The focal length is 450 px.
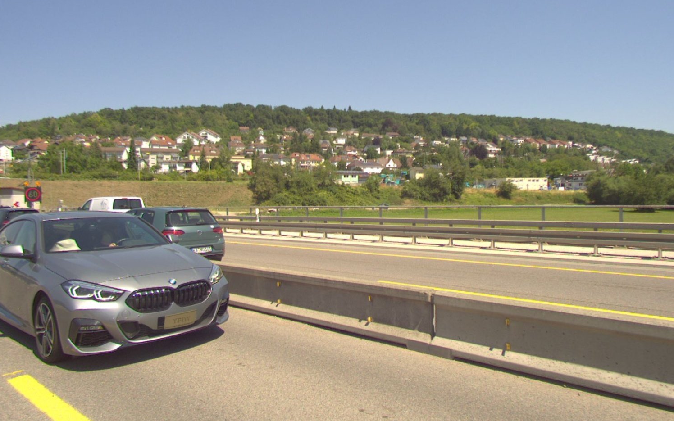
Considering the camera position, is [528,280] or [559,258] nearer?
[528,280]

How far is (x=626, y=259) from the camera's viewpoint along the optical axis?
35.0 feet

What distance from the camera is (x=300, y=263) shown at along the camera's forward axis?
37.6ft

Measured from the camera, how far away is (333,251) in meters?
14.2

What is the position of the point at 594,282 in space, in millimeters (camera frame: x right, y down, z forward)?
(4617, 1255, 8096)

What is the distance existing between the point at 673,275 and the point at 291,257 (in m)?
8.75

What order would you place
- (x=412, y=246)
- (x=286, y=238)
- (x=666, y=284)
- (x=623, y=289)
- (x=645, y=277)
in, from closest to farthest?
(x=623, y=289) < (x=666, y=284) < (x=645, y=277) < (x=412, y=246) < (x=286, y=238)

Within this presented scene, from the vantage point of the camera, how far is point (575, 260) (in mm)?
10919

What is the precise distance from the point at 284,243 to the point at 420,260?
7.33 meters

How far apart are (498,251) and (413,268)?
3.86m

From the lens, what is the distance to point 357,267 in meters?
10.5

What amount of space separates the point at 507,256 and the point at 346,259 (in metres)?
4.30

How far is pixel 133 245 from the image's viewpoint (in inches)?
243

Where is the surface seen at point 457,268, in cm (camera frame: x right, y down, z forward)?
(274, 128, 1029)

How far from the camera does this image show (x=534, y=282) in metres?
8.32

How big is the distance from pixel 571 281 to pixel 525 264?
8.11 ft

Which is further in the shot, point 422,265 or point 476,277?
point 422,265

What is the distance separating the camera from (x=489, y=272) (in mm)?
9499

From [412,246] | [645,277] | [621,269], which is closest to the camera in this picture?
[645,277]

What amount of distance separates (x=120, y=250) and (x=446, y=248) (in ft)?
32.4

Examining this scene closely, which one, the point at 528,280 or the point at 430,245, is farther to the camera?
the point at 430,245

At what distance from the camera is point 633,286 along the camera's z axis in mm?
7709

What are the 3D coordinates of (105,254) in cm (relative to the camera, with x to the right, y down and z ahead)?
(-284, 52, 553)
